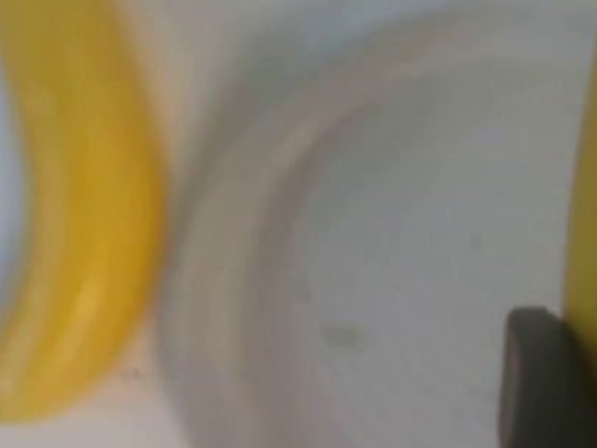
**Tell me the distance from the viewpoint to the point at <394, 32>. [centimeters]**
27.1 cm

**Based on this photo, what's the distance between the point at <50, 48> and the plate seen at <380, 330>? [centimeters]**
13.1 cm

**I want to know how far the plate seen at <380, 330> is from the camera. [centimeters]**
27.6 cm

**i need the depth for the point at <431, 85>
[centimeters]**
27.1 cm

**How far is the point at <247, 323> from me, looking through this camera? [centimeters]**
27.7 cm

